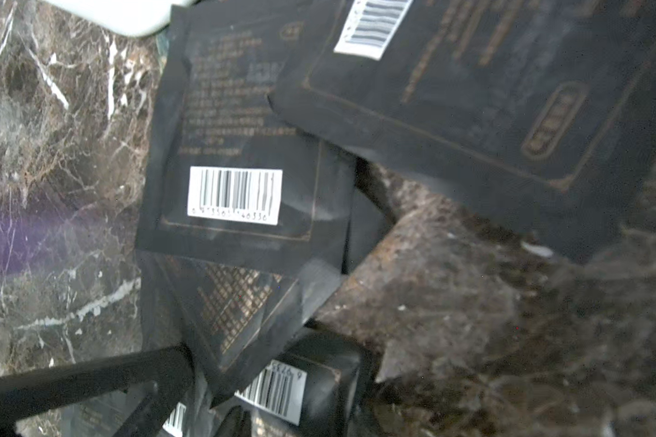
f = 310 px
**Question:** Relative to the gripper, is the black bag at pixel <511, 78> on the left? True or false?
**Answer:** False.

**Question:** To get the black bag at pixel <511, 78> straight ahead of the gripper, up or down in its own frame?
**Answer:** Up.

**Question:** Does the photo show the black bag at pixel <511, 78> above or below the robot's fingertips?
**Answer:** Above.

